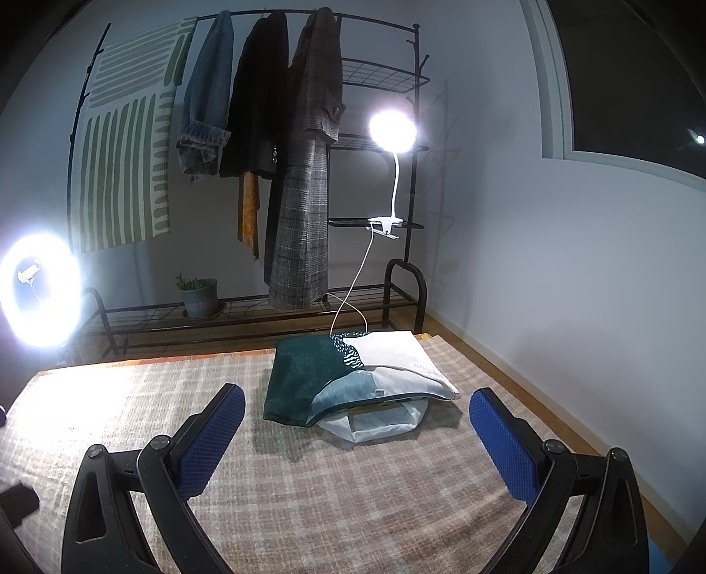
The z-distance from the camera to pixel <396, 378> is 0.43 m.
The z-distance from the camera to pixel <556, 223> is 0.72 m.
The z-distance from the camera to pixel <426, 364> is 0.49 m.
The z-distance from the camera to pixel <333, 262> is 1.56 m.
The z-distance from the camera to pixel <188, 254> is 1.27 m.
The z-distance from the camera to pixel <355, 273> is 1.63 m.
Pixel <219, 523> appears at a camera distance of 0.21 m.
